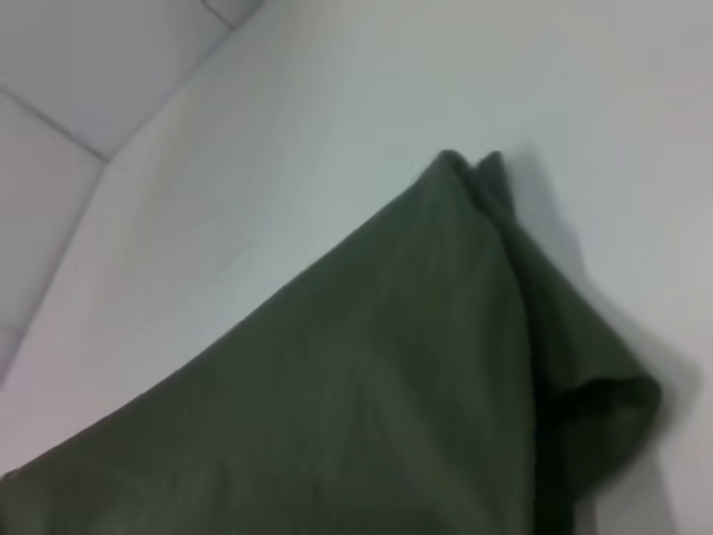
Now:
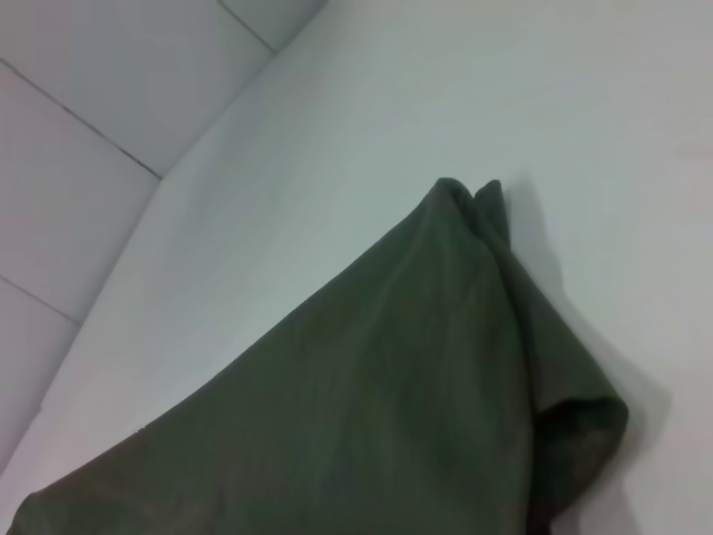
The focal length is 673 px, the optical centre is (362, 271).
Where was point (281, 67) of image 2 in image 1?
[241, 47]
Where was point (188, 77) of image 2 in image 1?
[135, 52]
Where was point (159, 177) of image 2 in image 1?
[106, 160]
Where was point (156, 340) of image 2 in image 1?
[94, 403]
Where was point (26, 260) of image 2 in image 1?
out of view
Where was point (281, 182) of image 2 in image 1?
[240, 219]
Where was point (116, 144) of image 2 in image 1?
[55, 124]
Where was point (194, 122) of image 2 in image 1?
[143, 101]
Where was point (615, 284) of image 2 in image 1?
out of view
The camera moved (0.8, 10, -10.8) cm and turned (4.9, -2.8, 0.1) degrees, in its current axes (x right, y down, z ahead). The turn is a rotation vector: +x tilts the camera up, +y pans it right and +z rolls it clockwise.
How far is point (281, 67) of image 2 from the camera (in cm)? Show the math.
Same point in image 1: (241, 47)
Lens distortion: small
Corrected for the turn = (241, 47) rotated by (-4.9, 2.8, -0.1) degrees = (277, 111)
Parallax in y = 111 - 67 = 44 px
Pixels from centre = 111 - 271 = -160 px
Depth = (focal length * move down - pixels from centre * move ahead) / parallax = (673 * 10 - (-160) * (-10.8)) / 44 = (6730 - 1728) / 44 = 5002 / 44 = 113.7 cm
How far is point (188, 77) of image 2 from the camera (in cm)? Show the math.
Same point in image 1: (135, 52)
Lens distortion: small
Corrected for the turn = (135, 52) rotated by (-4.9, 2.8, -0.1) degrees = (176, 117)
Parallax in y = 117 - 77 = 40 px
Pixels from centre = 117 - 271 = -154 px
Depth = (focal length * move down - pixels from centre * move ahead) / parallax = (673 * 10 - (-154) * (-10.8)) / 40 = (6730 - 1663.2) / 40 = 5066.8 / 40 = 126.7 cm
